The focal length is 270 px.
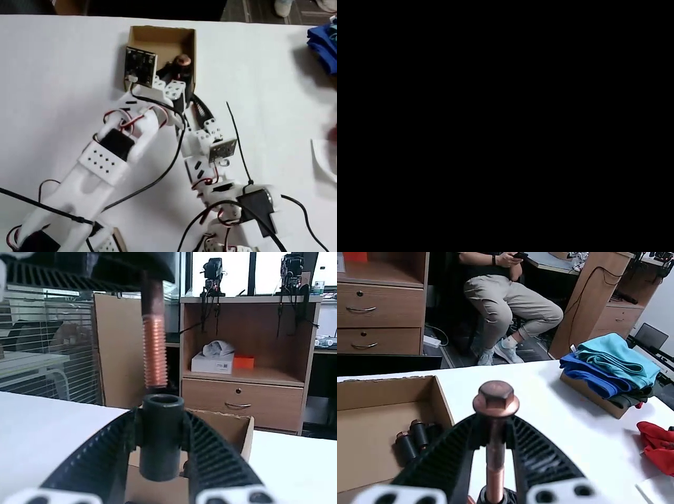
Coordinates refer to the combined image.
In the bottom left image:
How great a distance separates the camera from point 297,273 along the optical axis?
3.371ft

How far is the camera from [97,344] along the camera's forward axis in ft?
3.804

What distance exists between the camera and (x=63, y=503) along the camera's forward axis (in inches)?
2.85

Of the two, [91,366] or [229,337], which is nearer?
[91,366]

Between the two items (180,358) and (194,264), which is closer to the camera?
(180,358)

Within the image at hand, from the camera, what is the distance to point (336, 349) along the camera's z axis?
1.287 meters

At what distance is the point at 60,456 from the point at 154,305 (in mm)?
305

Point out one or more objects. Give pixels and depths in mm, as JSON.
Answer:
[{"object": "black sleeve", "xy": [162, 440], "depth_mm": 125}]

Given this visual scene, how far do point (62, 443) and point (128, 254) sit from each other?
34.9 cm

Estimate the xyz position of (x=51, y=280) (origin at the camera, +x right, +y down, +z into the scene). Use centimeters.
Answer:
(-5.0, -4.2, 11.6)

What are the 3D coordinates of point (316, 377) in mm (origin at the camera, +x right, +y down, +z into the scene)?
(937, -8, 1695)

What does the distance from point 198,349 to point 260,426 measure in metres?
0.493

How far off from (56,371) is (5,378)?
0.210 meters

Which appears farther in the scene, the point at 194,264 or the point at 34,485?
the point at 194,264

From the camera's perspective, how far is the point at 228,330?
1373 millimetres

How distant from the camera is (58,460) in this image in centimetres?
33.9

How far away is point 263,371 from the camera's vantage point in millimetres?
1269

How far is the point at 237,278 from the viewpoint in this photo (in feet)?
6.321
